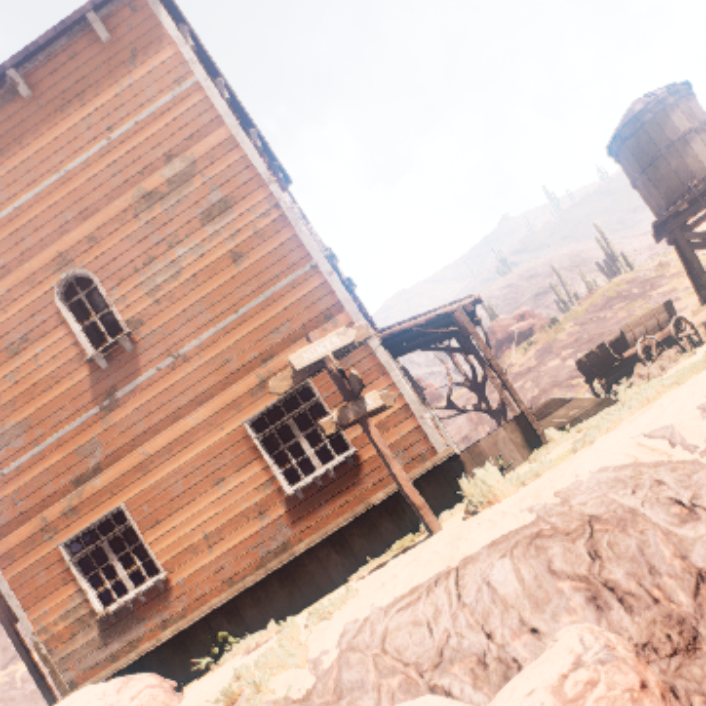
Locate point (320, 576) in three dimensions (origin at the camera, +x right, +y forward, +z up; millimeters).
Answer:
(-531, 10501, -3919)

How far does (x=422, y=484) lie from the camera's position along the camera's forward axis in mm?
10437

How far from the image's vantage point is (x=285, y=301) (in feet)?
37.4

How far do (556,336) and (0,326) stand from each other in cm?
2627

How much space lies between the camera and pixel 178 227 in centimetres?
1205

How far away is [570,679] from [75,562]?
33.5ft

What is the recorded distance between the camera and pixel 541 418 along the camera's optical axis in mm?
13380

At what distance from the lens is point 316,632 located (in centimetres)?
585

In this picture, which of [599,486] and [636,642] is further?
[599,486]

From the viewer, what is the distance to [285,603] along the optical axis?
10.5m

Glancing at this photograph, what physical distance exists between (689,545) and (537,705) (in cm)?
168

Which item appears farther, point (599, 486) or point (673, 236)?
point (673, 236)

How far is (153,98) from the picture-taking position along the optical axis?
12604 millimetres

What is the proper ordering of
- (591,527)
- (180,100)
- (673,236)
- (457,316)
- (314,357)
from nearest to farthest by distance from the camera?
1. (591,527)
2. (314,357)
3. (180,100)
4. (457,316)
5. (673,236)

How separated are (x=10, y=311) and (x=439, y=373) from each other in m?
58.0

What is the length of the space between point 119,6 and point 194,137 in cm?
282

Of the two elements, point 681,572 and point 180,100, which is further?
point 180,100

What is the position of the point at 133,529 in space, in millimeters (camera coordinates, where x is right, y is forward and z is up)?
(-3872, 11396, -3251)

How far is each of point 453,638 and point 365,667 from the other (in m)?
0.83

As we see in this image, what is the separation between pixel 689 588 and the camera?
3862 millimetres

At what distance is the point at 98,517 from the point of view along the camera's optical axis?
37.3 ft

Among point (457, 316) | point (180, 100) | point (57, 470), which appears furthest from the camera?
point (457, 316)

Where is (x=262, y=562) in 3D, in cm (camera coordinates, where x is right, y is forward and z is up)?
(-154, 1065, -369)
